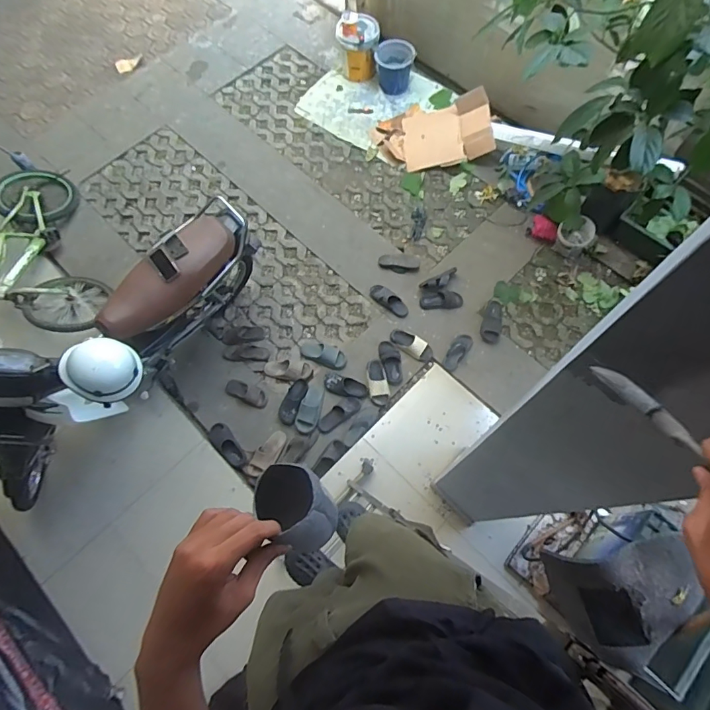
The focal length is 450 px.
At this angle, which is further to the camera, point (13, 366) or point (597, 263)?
point (597, 263)

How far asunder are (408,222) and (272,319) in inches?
41.24

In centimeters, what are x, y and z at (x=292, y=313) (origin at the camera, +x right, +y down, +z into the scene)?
(-36.6, -24.5, 265.4)

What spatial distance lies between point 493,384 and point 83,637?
220.5 centimetres

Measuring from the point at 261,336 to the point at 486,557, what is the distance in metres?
1.625

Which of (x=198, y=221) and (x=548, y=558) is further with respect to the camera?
(x=198, y=221)

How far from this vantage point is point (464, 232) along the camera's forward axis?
272.2 cm

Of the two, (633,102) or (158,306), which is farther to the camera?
(158,306)

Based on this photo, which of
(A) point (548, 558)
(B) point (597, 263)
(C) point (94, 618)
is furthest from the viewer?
(B) point (597, 263)

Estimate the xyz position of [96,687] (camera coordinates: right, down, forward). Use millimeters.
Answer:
(-1033, 1332, 1824)

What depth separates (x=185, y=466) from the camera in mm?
2256

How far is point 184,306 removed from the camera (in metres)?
2.032

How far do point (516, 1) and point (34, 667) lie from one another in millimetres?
3092

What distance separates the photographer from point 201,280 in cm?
202.4

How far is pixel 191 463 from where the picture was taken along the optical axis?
226.1 centimetres

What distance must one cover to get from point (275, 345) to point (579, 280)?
1798mm

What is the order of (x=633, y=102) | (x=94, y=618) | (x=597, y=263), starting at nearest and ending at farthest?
(x=633, y=102) → (x=94, y=618) → (x=597, y=263)

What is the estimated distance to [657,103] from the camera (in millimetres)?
1252

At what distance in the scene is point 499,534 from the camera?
206.2 centimetres

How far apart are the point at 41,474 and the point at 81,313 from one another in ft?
2.744

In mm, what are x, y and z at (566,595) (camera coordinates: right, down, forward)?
(781, 890, 1611)

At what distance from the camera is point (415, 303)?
259.4 cm

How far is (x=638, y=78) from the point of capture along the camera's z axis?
128.5cm
